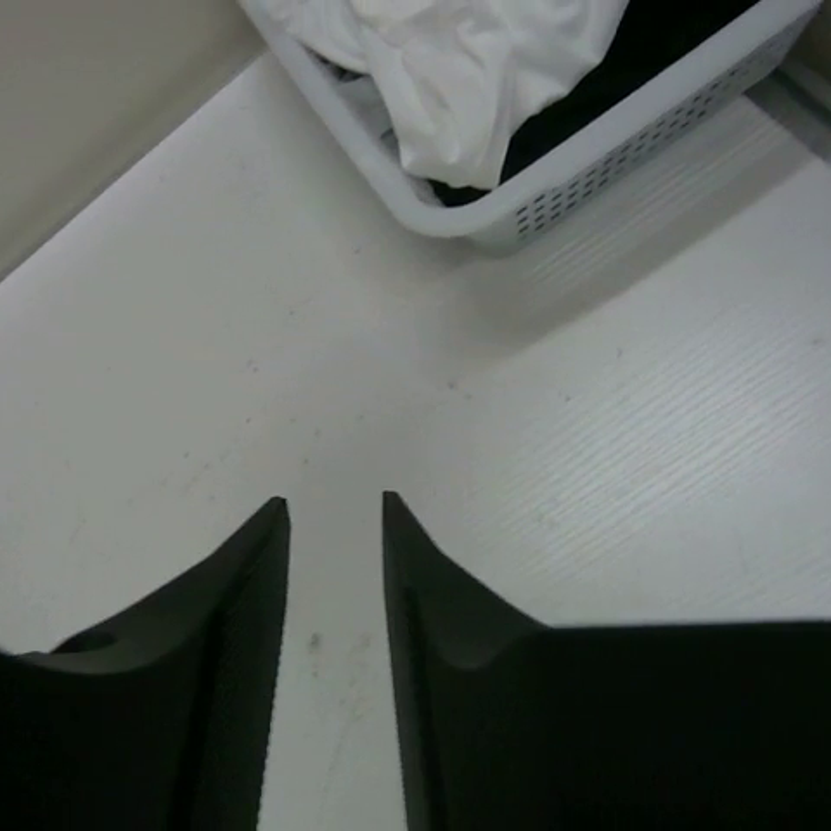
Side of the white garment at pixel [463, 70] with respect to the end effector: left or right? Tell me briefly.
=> Right, judging by the image.
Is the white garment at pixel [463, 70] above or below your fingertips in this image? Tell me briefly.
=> The white garment at pixel [463, 70] appears above the fingertips in the image.
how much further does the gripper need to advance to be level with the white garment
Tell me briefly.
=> About 26.6 cm, forward only.
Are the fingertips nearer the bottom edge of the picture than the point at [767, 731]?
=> No.
